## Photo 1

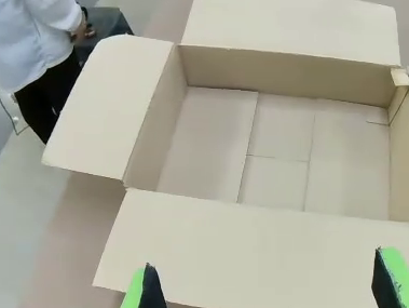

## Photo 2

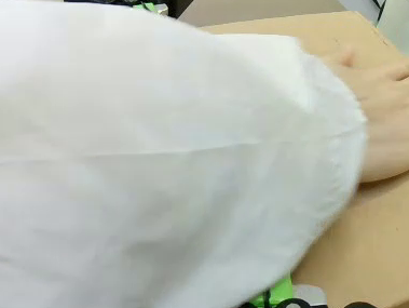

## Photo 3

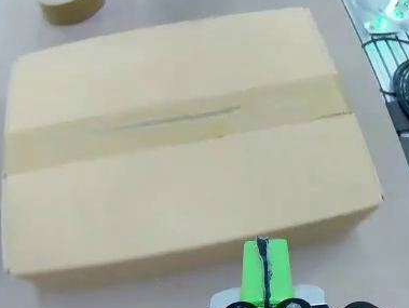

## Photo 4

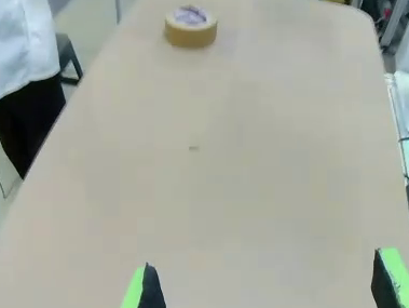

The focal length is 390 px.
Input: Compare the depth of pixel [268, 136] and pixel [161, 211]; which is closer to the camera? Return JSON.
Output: {"answer": "pixel [161, 211]"}
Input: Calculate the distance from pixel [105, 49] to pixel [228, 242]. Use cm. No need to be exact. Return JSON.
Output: {"answer_cm": 48}
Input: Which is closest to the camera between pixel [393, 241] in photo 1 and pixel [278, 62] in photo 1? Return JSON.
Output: {"answer": "pixel [393, 241] in photo 1"}
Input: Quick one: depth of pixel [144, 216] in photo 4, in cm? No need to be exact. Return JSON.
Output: {"answer_cm": 54}
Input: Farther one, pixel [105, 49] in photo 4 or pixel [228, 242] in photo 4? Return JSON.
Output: {"answer": "pixel [105, 49] in photo 4"}
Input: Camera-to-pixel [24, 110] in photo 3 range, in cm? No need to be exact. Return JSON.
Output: {"answer_cm": 39}
